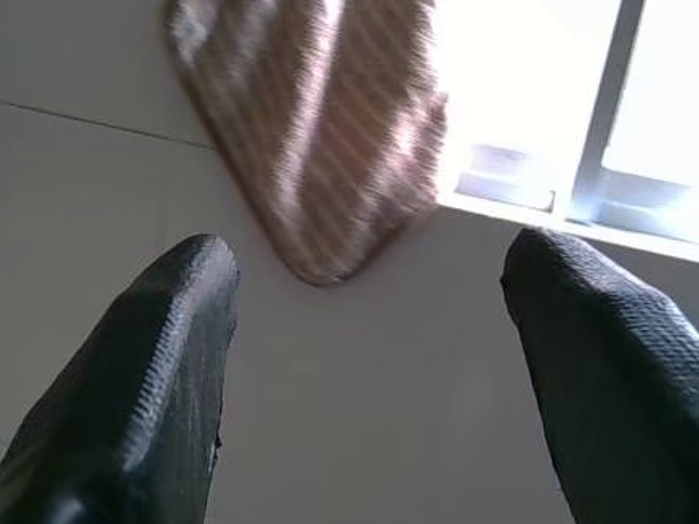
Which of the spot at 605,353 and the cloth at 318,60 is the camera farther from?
The cloth at 318,60.

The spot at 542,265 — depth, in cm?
9.0 cm.

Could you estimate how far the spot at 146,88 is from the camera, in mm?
403 mm.

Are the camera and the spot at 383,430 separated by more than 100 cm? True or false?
False.

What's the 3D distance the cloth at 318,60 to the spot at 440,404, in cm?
22.1 cm.

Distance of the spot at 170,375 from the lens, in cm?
6.4 cm.

